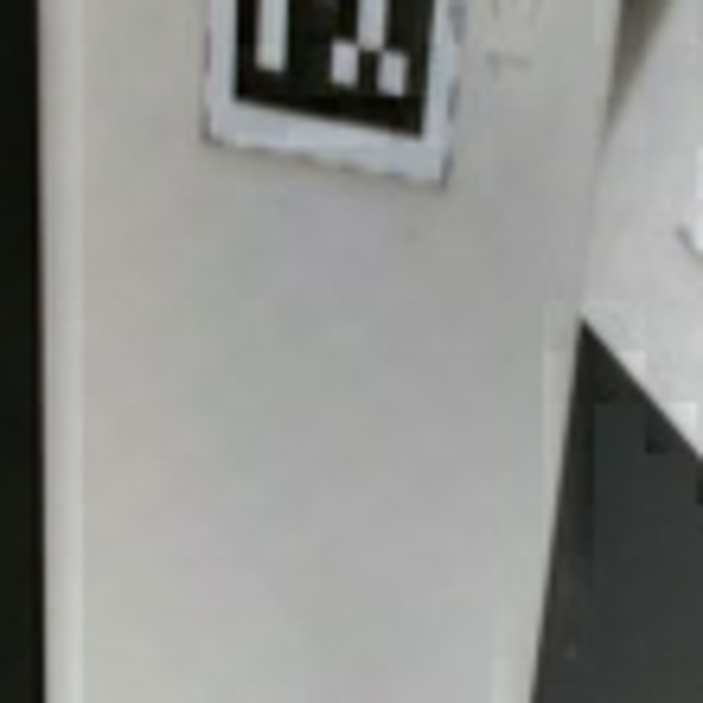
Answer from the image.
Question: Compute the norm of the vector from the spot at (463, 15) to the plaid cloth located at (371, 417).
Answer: I can't see the plaid cloth here.

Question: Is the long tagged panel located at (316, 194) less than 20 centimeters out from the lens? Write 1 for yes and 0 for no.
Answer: 1

